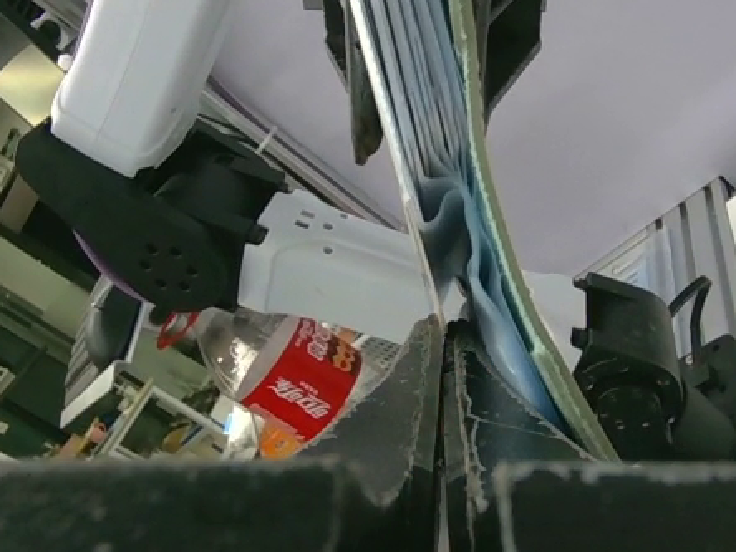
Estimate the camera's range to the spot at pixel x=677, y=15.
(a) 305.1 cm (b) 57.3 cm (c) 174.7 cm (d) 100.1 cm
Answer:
b
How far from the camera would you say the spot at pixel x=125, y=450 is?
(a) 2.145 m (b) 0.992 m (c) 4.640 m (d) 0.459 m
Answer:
c
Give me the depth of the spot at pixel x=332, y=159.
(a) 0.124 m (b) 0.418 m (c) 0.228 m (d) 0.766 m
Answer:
d
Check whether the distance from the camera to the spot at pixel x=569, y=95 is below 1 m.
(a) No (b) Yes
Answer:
b
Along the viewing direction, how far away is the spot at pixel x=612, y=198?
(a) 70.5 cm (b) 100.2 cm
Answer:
a
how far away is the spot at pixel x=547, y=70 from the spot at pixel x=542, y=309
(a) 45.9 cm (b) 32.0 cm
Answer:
b
